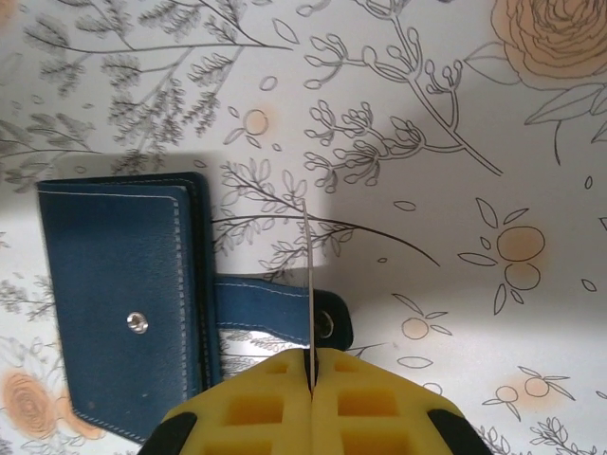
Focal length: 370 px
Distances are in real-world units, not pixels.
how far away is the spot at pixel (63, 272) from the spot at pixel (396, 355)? approximately 137 millimetres
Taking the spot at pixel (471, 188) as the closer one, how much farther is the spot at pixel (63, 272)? approximately 40 millimetres
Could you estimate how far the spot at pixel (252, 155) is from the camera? approximately 133 millimetres
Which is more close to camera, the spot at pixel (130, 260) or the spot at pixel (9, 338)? the spot at pixel (130, 260)
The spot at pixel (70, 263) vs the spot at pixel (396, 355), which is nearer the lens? the spot at pixel (396, 355)
